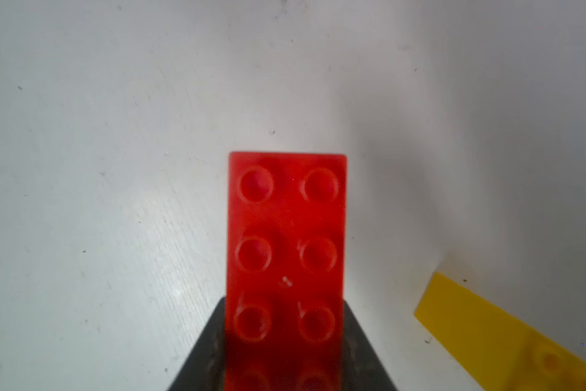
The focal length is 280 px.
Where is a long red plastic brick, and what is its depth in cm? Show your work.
Position in the image: (283, 316)
Edge pixels: (227, 278), (342, 281)
Size in the image = sqrt((342 - 227)^2 + (281 - 278)^2) = 115 px
Real size: about 3.0 cm
Distance from the camera = focal length * real size / size in the image = 280 * 3.0 / 115 = 7.3 cm
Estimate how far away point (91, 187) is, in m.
0.197
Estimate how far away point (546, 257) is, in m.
0.184
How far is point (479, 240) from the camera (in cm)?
18.6
